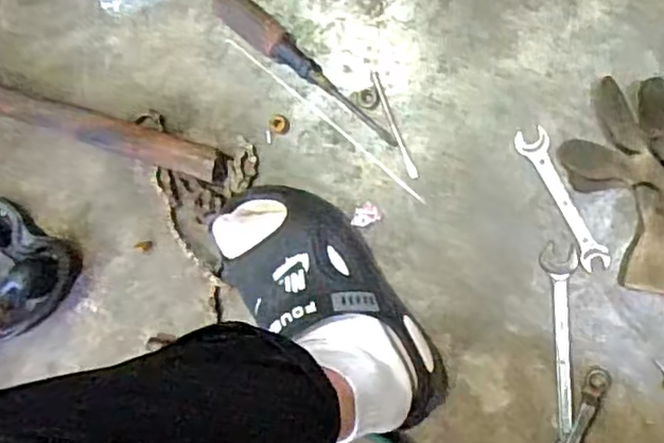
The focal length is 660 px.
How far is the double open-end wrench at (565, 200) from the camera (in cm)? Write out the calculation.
Edge pixels: (515, 132), (593, 268)
True size across the line of sight ≈ 14.9 cm
Size in pixels = √((593 - 515)² + (268 - 132)²) = 157 px
Distance = focal length · true size / size in pixels = 660 · 14.9 / 157 = 62.6 cm
